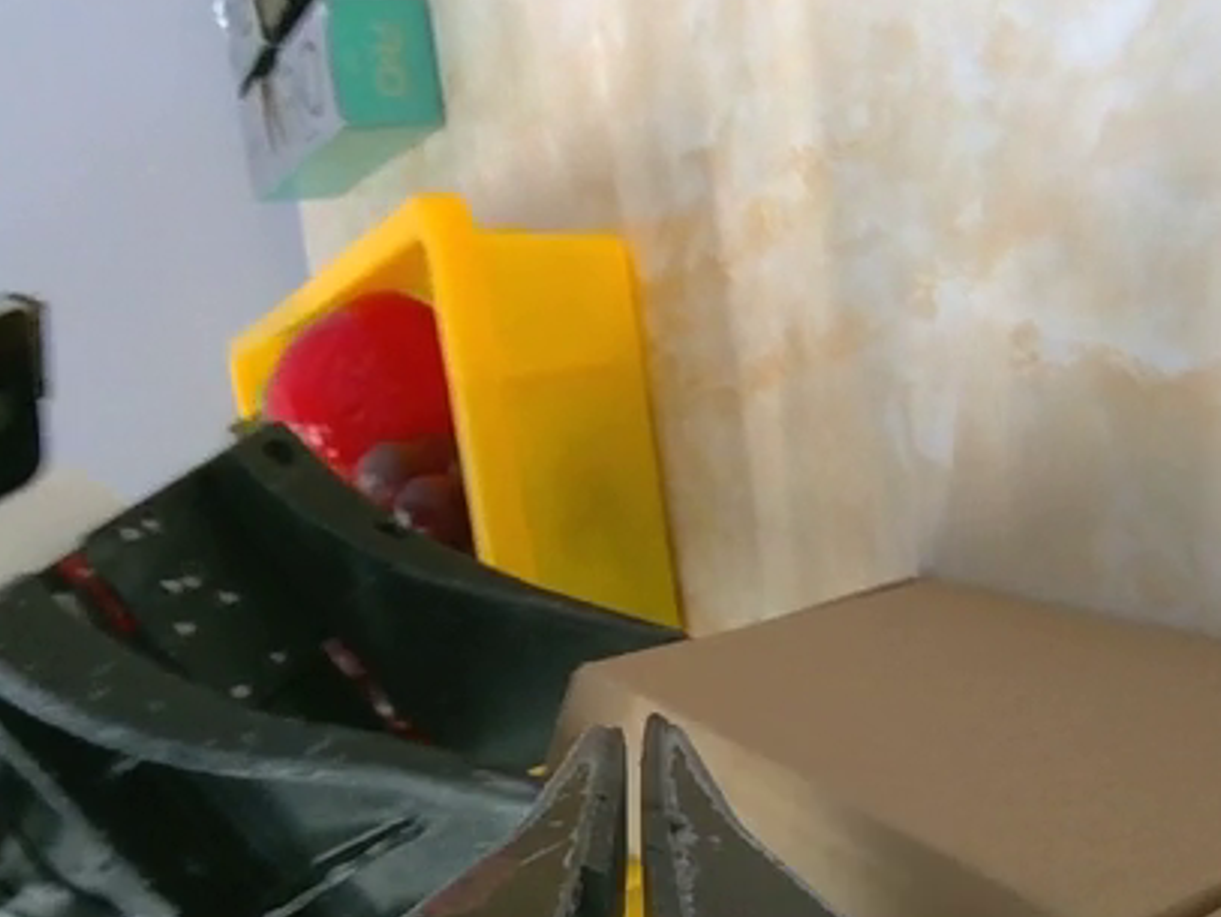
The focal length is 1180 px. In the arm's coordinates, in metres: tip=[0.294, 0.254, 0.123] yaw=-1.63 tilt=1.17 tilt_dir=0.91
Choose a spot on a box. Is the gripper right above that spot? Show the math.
Box: pixel (1030, 789)
Where the gripper would land: (1101, 641)
Error right in the image ~ 0.028 m, ignoring height (the point only appears left of the landing spot because of the viewpoint)
Error up in the image ~ -0.002 m
Image right, in the arm's axes = (cos(yaw), sin(yaw)) = (cos(-1.63), sin(-1.63)) = (-0.059, -0.998)
Image up, in the arm's axes = (-sin(yaw), cos(yaw)) = (0.998, -0.059)
Move = error right * image right + error up * image up = 0.028 * (-0.059, -0.998) + (-0.002) * (0.998, -0.059) = (-0.004, -0.028) m
Goal = tip + move = (0.294, 0.254) + (-0.004, -0.028) = (0.290, 0.226) m
Distance to move = sqrt((-0.004)**2 + (-0.028)**2) = 0.028 m
Lined up (within 0.02 m)? 0.028 >= 0.02, so no
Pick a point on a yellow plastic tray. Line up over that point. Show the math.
Yellow plastic tray: pixel (539, 335)
Where the gripper would land: (1101, 641)
Error right in the image ~ -0.183 m
Error up in the image ~ 0.029 m
Image right, in the arm's axes = (cos(yaw), sin(yaw)) = (cos(-1.63), sin(-1.63)) = (-0.059, -0.998)
Image up, in the arm's axes = (-sin(yaw), cos(yaw)) = (0.998, -0.059)
Move = error right * image right + error up * image up = -0.183 * (-0.059, -0.998) + 0.029 * (0.998, -0.059) = (0.040, 0.181) m
Goal = tip + move = (0.294, 0.254) + (0.040, 0.181) = (0.334, 0.435) m
Distance to move = sqrt(0.040**2 + 0.181**2) = 0.185 m
Lined up before the move (within 0.02 m)? 0.185 >= 0.02, so no
